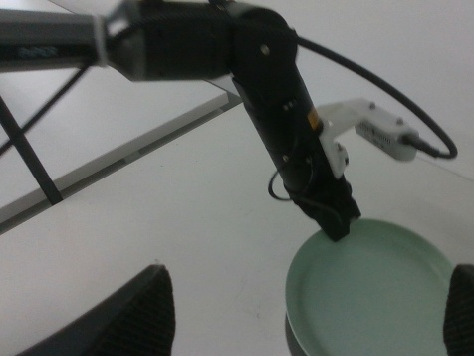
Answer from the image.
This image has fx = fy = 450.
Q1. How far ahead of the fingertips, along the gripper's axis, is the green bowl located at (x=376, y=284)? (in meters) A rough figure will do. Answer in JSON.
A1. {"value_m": 0.31}

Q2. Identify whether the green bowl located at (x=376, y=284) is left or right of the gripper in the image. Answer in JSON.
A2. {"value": "right"}

